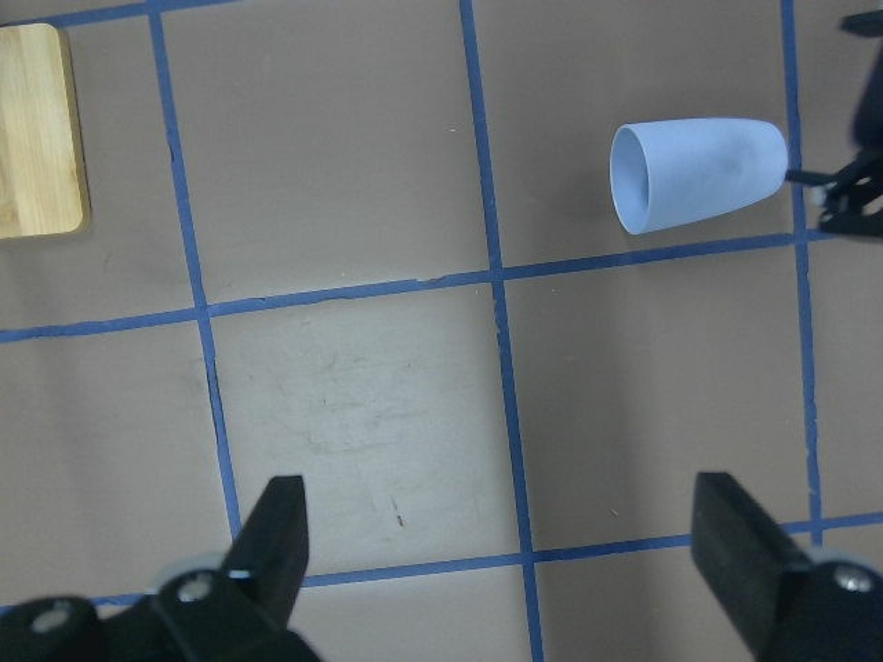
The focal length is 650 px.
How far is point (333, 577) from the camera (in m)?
0.540
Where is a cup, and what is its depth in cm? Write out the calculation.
Location: (679, 171)
Endpoints: (693, 118), (704, 218)
Apparent span = sqrt((704 - 693)**2 + (218 - 118)**2) = 101 px
Real span ~ 6.8 cm
Distance = focal length * real span / apparent span = 650 * 6.8 / 101 = 43.8 cm
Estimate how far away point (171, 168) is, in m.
0.502
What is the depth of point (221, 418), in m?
0.525
